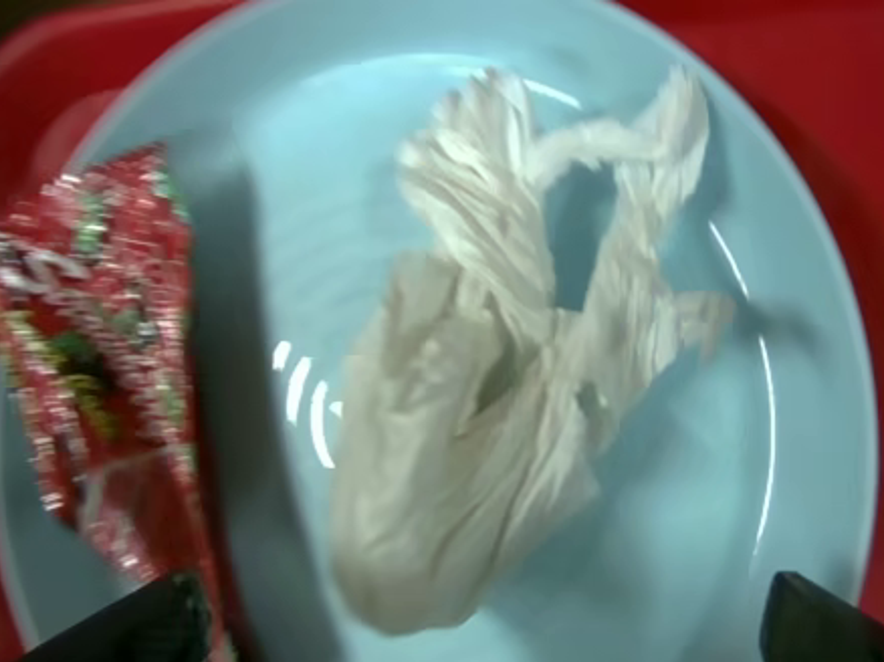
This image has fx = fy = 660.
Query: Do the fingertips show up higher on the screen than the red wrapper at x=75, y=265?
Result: no
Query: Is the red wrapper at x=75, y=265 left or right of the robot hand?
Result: left
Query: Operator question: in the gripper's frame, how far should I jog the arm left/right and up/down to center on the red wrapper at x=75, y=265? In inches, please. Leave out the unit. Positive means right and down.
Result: [-3.6, -1.2]
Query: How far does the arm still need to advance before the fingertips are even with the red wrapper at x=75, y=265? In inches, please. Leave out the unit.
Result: 2.7
